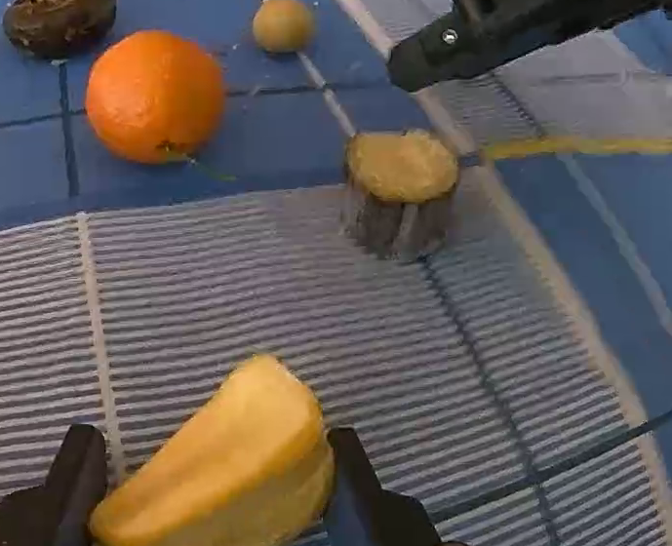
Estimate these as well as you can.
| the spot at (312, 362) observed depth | 147 mm. |
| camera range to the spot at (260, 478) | 91 mm. |
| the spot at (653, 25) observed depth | 332 mm. |
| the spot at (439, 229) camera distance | 173 mm. |
